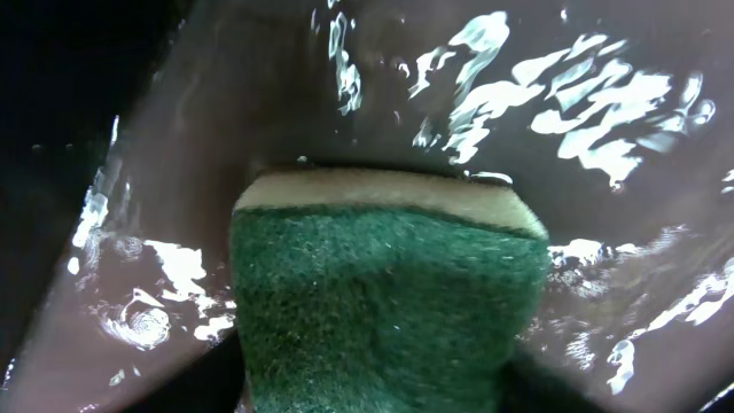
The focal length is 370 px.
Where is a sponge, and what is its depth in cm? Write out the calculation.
Position in the image: (391, 262)
Edge pixels: (235, 290), (539, 290)
Apparent size = 539 - 235 = 304 px
Actual size ~ 5.8 cm
Distance from the camera = focal length * actual size / apparent size = 370 * 5.8 / 304 = 7.1 cm
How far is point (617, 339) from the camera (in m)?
0.105
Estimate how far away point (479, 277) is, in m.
0.069
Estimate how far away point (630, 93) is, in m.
0.081
